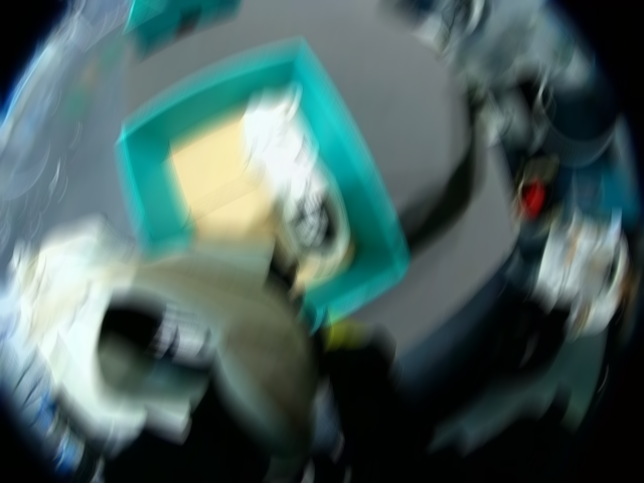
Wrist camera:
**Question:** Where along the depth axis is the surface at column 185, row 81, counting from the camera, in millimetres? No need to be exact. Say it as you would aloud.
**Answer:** three hundred eleven millimetres

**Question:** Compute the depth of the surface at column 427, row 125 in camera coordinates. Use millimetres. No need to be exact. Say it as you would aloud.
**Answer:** four hundred seventeen millimetres

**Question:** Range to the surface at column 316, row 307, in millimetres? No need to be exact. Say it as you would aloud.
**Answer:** two hundred eighty-five millimetres

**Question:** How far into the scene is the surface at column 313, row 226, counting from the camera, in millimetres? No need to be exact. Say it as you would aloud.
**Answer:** three hundred thirty millimetres

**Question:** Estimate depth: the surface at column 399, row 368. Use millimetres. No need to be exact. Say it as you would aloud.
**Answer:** one thousand three hundred eighty-seven millimetres

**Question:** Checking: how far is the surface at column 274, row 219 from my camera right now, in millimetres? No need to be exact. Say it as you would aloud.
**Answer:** three hundred sixty-eight millimetres

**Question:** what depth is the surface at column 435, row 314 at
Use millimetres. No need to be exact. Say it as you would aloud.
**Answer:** four hundred sixty-four millimetres

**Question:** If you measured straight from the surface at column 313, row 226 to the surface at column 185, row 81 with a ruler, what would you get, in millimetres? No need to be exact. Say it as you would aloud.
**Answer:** four hundred forty-one millimetres

